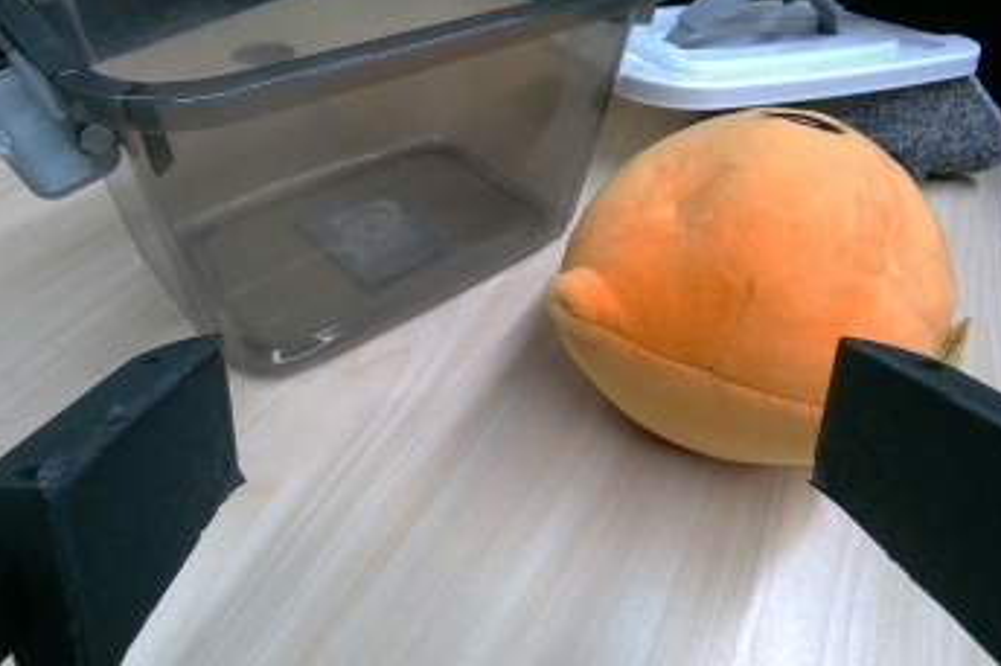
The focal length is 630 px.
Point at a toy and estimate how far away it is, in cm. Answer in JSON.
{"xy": [758, 251], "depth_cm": 17.9}
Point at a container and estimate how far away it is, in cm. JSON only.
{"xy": [341, 114], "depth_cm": 19.6}
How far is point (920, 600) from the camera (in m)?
0.202
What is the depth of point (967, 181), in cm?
39.4
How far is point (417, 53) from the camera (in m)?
0.189
